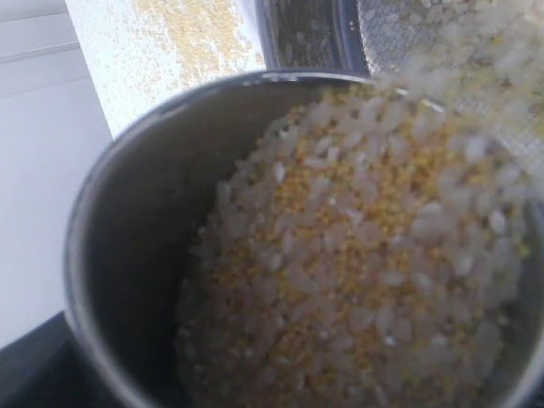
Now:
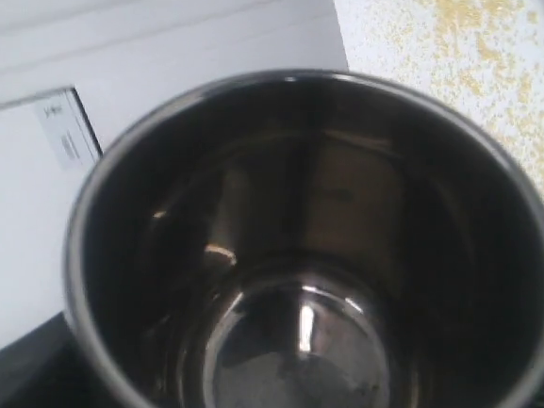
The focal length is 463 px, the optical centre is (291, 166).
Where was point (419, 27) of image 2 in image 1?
[166, 75]
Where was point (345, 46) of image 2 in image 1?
[101, 100]
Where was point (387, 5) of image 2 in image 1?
[134, 52]
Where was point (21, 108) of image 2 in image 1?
out of view
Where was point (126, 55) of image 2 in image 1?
out of view
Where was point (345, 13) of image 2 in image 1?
[95, 64]
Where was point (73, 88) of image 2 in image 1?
out of view
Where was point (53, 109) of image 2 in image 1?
out of view
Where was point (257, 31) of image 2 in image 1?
[11, 90]
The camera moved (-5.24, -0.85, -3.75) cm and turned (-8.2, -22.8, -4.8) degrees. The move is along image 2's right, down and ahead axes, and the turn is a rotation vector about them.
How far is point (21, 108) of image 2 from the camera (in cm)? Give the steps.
Match in image 1: out of view, so can't triangulate
Estimated depth: about 85.0 cm
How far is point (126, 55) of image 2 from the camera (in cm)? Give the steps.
Match in image 1: out of view, so can't triangulate
Estimated depth: about 87.9 cm
